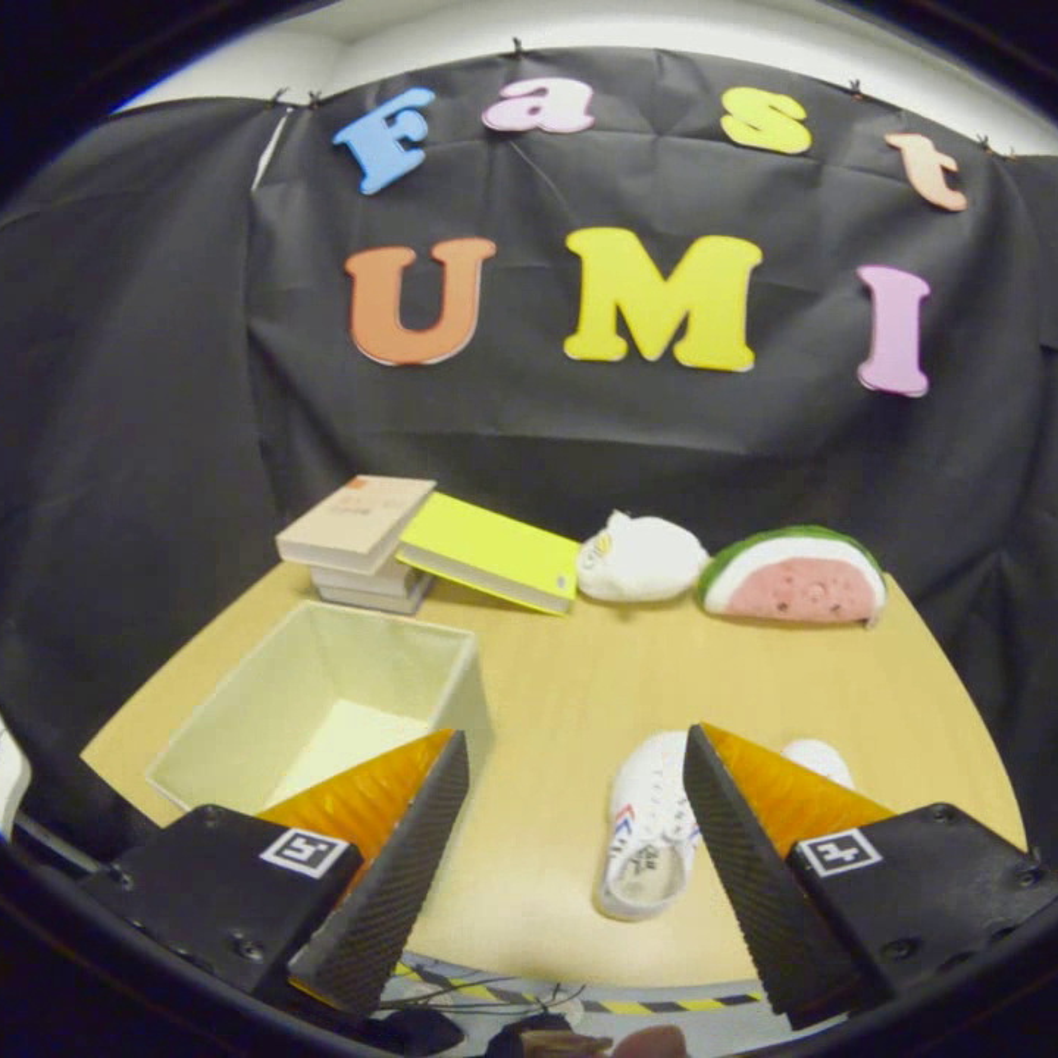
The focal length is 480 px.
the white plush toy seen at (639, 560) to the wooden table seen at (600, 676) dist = 197mm
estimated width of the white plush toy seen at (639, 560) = 184mm
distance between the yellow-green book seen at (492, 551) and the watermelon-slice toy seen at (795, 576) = 434mm
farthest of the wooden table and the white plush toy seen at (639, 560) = The white plush toy
